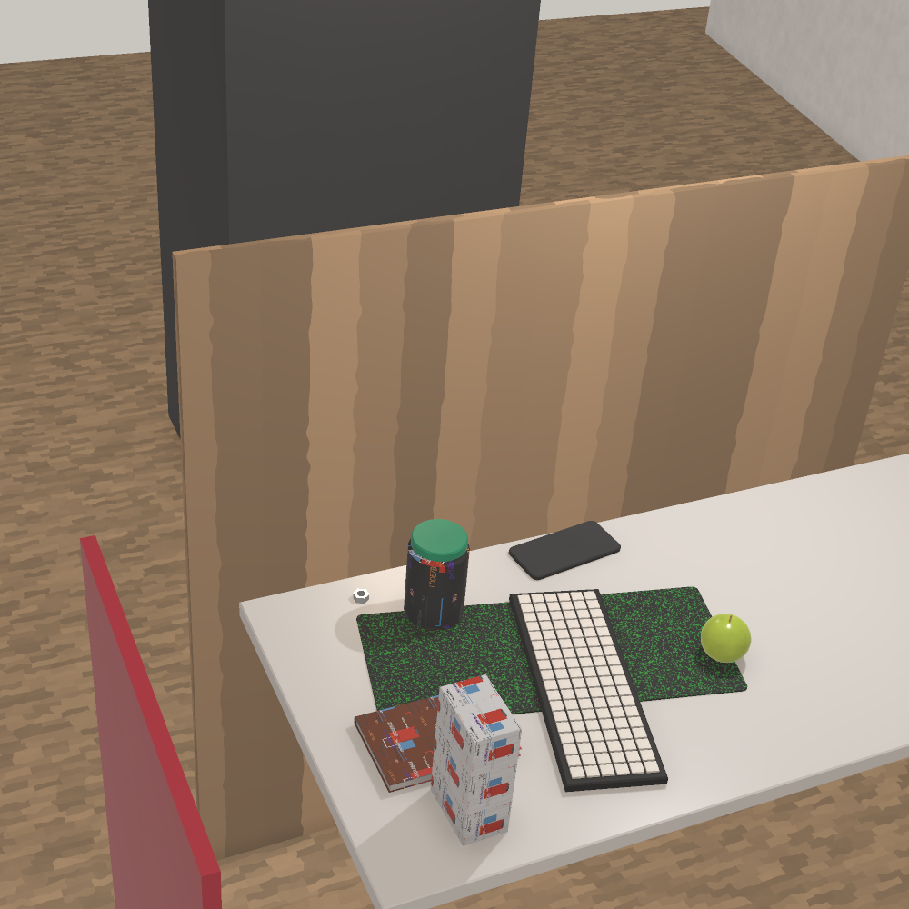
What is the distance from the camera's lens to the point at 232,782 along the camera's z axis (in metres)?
2.611

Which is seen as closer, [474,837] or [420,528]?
[474,837]

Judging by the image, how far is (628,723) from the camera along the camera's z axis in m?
1.895

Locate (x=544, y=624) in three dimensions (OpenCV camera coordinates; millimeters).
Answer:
(124, 234, 2033)

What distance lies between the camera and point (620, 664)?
1981 mm

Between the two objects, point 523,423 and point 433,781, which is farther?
point 523,423

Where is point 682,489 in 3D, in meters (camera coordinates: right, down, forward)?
(0.410, 0.063, 2.658)

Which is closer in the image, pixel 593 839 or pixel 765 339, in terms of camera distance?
pixel 593 839

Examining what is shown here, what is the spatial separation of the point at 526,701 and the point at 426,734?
0.504 feet

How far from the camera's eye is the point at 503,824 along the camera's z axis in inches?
68.52

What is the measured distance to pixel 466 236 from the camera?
2155mm

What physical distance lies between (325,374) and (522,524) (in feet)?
1.721

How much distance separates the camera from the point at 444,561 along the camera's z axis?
1.955 meters

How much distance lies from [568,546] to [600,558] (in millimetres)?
50

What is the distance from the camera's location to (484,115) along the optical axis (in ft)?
9.952

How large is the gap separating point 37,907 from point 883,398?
2689 mm

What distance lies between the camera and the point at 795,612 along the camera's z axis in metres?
2.119
